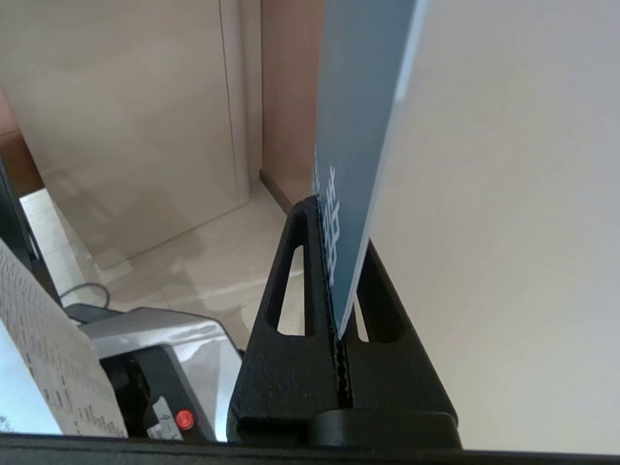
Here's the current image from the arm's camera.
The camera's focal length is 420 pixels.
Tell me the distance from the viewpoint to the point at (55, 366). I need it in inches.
11.8 inches or so.
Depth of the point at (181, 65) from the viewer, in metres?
Roughly 0.737 metres.
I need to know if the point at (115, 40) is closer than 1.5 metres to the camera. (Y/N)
Y
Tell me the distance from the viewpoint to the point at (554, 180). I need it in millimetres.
368 millimetres from the camera.
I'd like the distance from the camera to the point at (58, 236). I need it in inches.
About 43.6 inches.
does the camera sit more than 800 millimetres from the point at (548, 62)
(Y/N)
N
